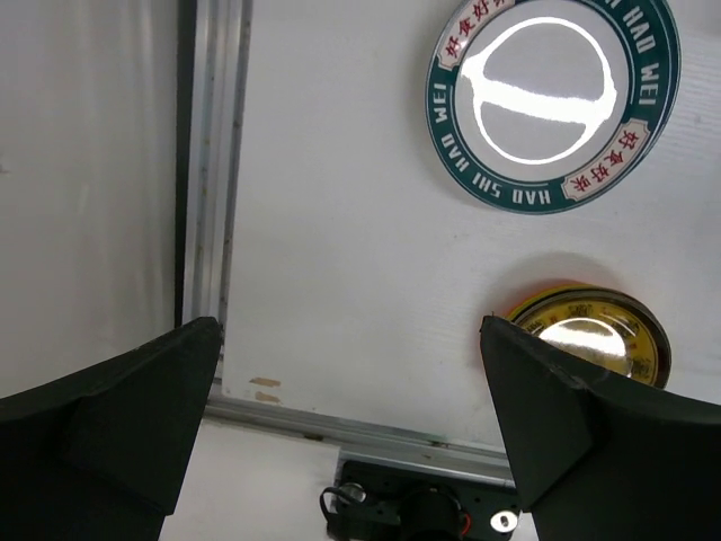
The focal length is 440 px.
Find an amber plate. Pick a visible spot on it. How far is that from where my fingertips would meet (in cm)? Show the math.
Where the fingertips would meet: pixel (346, 325), depth ~ 14.9 cm
Amber plate: pixel (587, 337), depth ~ 39.2 cm
Forward = object depth - fingertip depth = 39.2 - 14.9 = 24.3 cm
Right of the fingertips ~ 20.6 cm
Down from the fingertips ~ 3.8 cm
Distance = sqrt(forward**2 + right**2 + down**2) = sqrt(24.3**2 + 20.6**2 + 3.8**2) = 32.1 cm
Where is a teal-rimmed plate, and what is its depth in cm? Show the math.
Position in the image: (552, 103)
Opposite edges: (426, 107), (671, 107)
Size in pixels = 671 - 426 = 245 px
Actual size ~ 18.1 cm
Depth = focal length * actual size / size in pixels = 440 * 18.1 / 245 = 32.5 cm
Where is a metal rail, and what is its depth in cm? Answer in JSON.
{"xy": [214, 170], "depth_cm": 39.5}
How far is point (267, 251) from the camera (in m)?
0.405
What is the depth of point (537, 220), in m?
0.381
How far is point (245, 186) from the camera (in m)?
0.388
